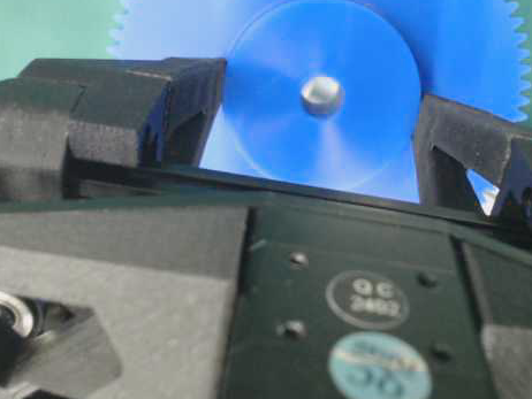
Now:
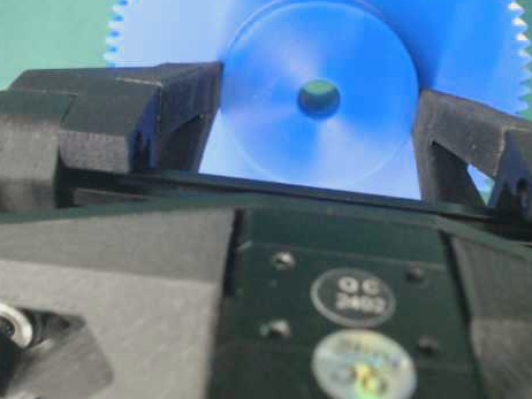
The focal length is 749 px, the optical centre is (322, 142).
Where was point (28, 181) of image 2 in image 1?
moved
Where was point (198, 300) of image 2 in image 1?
moved
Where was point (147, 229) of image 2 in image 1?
moved
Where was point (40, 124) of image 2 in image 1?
moved
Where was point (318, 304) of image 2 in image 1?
moved
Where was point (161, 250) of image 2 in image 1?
moved
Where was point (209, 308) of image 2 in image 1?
moved
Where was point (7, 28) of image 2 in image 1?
out of view
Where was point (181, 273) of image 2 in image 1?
moved
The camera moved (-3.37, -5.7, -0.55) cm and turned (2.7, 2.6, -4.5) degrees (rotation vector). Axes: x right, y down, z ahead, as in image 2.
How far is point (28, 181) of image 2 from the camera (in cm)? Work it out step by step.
In image 1: it moved, so can't triangulate
Estimated depth ≈ 11.4 cm
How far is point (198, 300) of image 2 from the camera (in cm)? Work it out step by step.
In image 1: it moved, so can't triangulate
Estimated depth ≈ 8.7 cm
